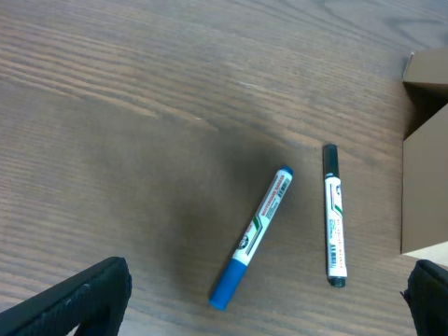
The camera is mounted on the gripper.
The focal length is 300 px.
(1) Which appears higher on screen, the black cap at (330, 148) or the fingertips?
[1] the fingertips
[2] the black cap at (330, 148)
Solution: 2
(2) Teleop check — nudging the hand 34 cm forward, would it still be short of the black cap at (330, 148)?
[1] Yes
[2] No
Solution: 2
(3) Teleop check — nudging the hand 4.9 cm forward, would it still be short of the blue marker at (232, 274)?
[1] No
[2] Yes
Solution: 2
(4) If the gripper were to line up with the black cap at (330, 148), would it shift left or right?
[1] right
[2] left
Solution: 1
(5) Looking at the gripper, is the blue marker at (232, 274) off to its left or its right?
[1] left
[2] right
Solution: 1
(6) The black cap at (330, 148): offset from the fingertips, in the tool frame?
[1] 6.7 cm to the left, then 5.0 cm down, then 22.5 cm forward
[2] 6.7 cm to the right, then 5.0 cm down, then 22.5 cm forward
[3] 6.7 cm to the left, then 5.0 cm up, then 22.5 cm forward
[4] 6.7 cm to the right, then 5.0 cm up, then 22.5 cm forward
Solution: 2
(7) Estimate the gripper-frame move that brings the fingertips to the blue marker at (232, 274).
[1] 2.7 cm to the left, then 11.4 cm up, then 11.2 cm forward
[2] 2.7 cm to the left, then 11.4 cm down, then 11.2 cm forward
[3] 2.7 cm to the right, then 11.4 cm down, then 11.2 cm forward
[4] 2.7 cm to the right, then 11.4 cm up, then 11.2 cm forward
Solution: 2
